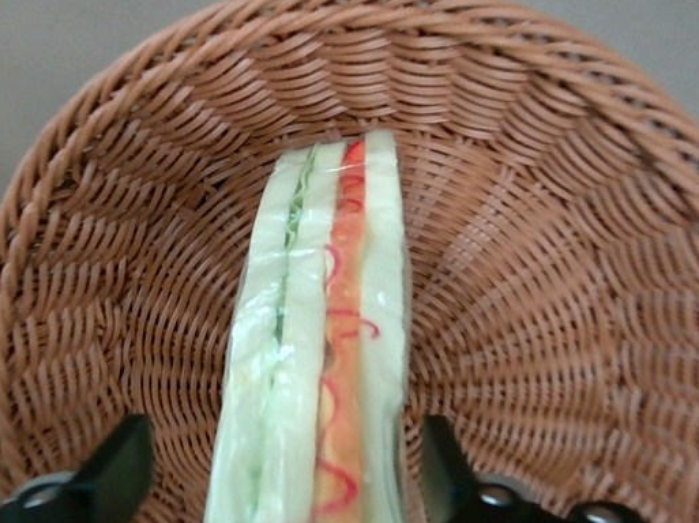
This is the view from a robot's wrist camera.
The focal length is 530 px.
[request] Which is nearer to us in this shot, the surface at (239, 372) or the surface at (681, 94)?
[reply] The surface at (239, 372) is nearer.
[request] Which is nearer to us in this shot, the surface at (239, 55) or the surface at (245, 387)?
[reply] The surface at (245, 387) is nearer.
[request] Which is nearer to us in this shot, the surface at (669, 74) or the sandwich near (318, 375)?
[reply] The sandwich near (318, 375) is nearer.
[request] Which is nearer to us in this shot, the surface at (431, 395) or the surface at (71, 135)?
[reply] The surface at (71, 135) is nearer.
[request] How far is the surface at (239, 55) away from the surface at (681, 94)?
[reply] I get 17.2 cm.
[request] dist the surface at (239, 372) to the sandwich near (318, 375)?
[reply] approx 2.2 cm
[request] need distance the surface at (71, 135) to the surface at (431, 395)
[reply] Around 17.5 cm.
